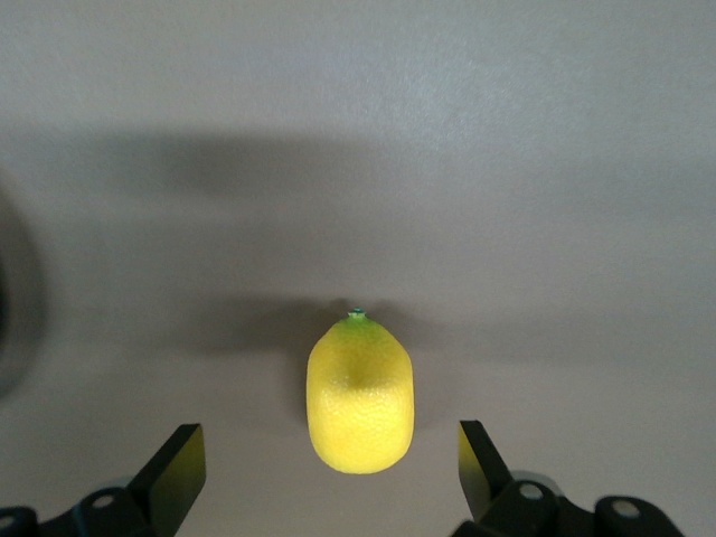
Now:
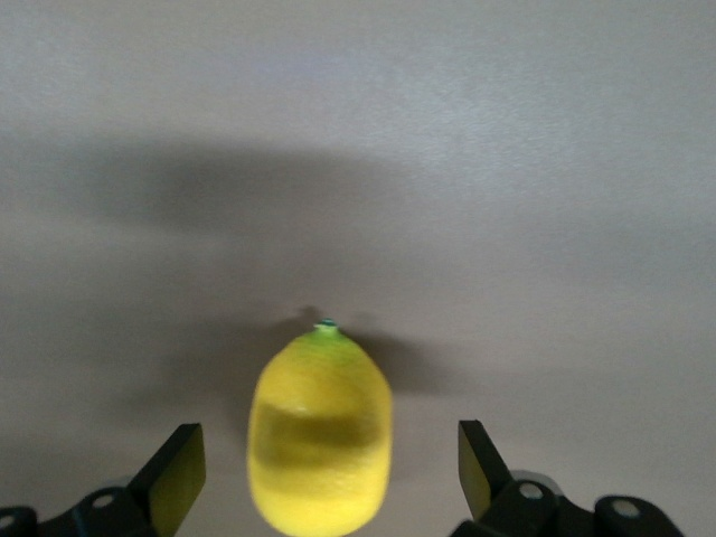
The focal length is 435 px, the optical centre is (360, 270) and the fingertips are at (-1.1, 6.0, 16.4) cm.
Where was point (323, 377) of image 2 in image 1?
[359, 352]
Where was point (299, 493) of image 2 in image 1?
[348, 445]
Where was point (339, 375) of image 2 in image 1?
[371, 350]
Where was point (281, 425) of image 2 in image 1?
[331, 392]
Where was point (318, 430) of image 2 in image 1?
[360, 392]
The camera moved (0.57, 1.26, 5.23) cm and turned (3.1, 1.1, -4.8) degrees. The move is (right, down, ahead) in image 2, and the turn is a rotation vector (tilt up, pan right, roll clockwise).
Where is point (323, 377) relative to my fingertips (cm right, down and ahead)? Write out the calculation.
Same point in image 1: (359, 352)
Lens distortion: small
Without the rotation = (359, 352) rotated by (-3.1, -1.1, 4.8) degrees = (343, 376)
Disparity in x = 343 − 323 = 20 px
Pixels from centre = 343 − 360 = -17 px
Depth = (focal length × move right − pixels from centre × move ahead) ÷ disparity = (435 × 0.57 − (-17) × 5.23) ÷ 20 = (247.95 − (-88.91)) ÷ 20 = 336.86 ÷ 20 = 16.8 cm
Right of the camera = (x − centre x) × depth ÷ focal length = (323 − 360) × 16.8 ÷ 435 = -1.4 cm
Down from the camera = (y − centre y) × depth ÷ focal length = (377 − 270) × 16.8 ÷ 435 = 4.1 cm
From the fingertips = (right, down, depth) − fingertips = (-1.4, 4.1, 16.8) − (-1.1, 6.0, 16.4) = (-0.3, -1.9, 0.4) cm
Between the fingers? maybe
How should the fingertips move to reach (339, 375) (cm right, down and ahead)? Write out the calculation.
Same point in image 1: (371, 350)
Lens distortion: small
Without the rotation = (371, 350) rotated by (-3.1, -1.1, 4.8) degrees = (355, 375)
Disparity in x = 355 − 339 = 16 px
Pixels from centre = 355 − 360 = -5 px
Depth = (focal length × move right − pixels from centre × move ahead) ÷ disparity = (435 × 0.57 − (-5) × 5.23) ÷ 16 = (247.95 − (-26.15)) ÷ 16 = 274.1 ÷ 16 = 17.1 cm
Right of the camera = (x − centre x) × depth ÷ focal length = (339 − 360) × 17.1 ÷ 435 = -0.8 cm
Down from the camera = (y − centre y) × depth ÷ focal length = (375 − 270) × 17.1 ÷ 435 = 4.1 cm
From the fingertips = (right, down, depth) − fingertips = (-0.8, 4.1, 17.1) − (-1.1, 6.0, 16.4) = (0.3, -1.9, 0.7) cm
Between the fingers? maybe
